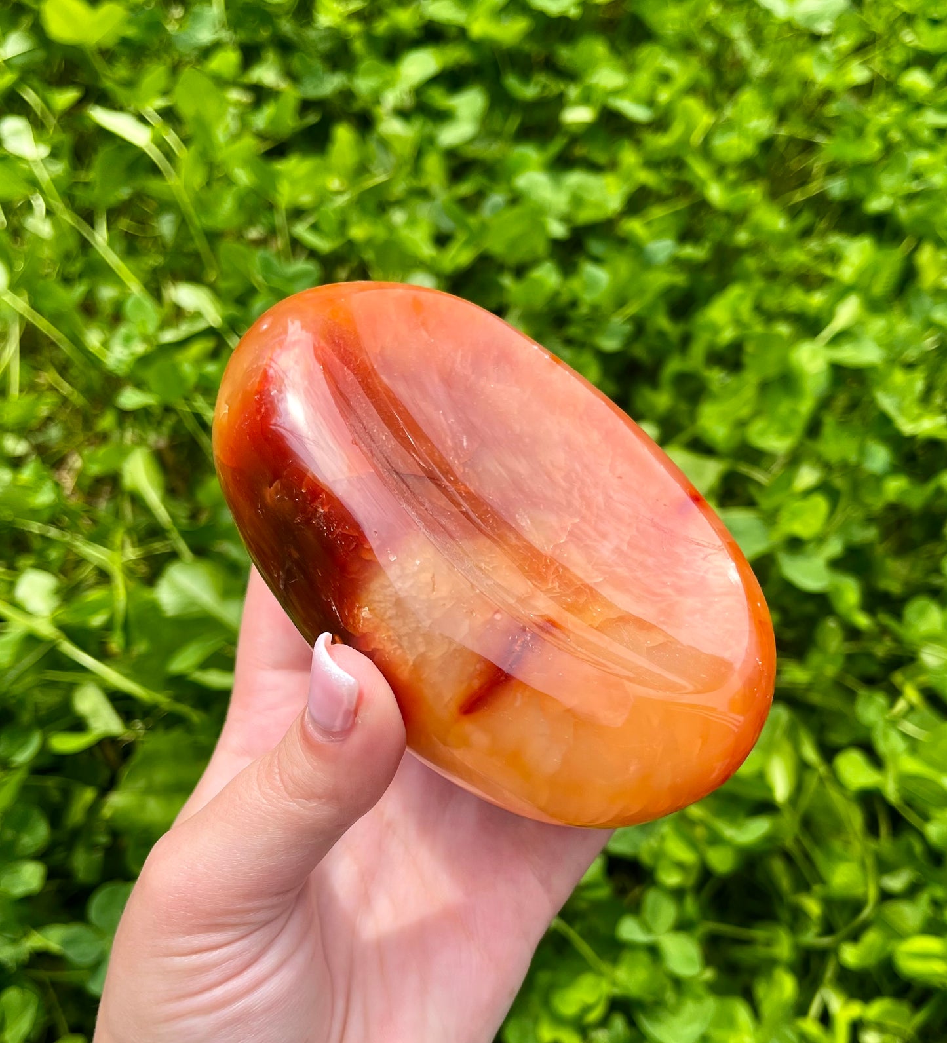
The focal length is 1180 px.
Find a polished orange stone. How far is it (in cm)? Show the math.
Pixel: (493, 554)
Opposite edges: (255, 324), (727, 775)
Apparent size = √((727 − 255)² + (775 − 324)²) = 653 px
Actual size ≈ 11.0 cm
Depth = focal length × actual size / apparent size = 1180 × 11.0 / 653 = 19.9 cm
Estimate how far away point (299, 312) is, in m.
0.20
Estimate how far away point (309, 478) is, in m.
0.20
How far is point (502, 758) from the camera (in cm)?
19.3
